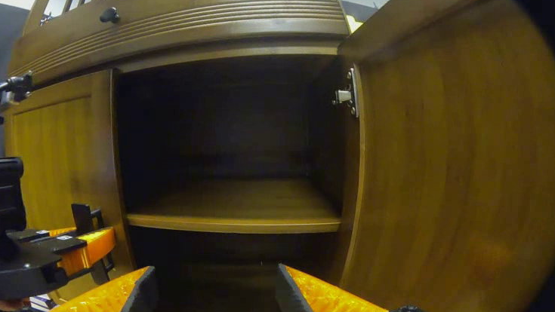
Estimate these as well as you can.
Can you tell if the wooden shoe cabinet at (186, 12) is more than 100 mm away from the camera? Reply YES or NO.
Answer:
YES
the depth at the small dark knob at (109, 14)? Use a full sentence.
Answer:
The camera is separated from the small dark knob at (109, 14) by 200 mm.
If I'm looking through this camera, how far away is the surface at (319, 56)? Use a full sentence.
Answer:
The surface at (319, 56) has a depth from the camera of 255 mm.
Say the depth of the surface at (168, 31). Use a full sentence.
Answer:
Along the camera's viewing axis, the surface at (168, 31) is 224 mm out.
Say the depth of the surface at (335, 274). Use a full sentence.
Answer:
The estimated depth of the surface at (335, 274) from the camera is 267 mm.
Is the surface at (273, 174) more than 380 mm from where the picture was taken? Reply YES or NO.
Answer:
YES
Quick one: how much further out is the surface at (325, 166) than the surface at (298, 56)? Use a full sentence.
Answer:
Along the optical axis, the surface at (325, 166) is offset behind the surface at (298, 56) by 154 mm.
Has the surface at (232, 68) got more than 150 mm of space between it and the camera? Reply YES or NO.
Answer:
YES
